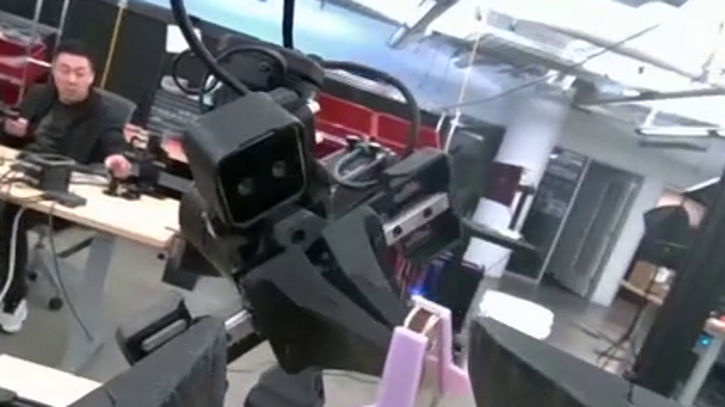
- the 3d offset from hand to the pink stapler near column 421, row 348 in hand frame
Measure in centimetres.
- 2.4cm right / 2.6cm down / 4.5cm forward.
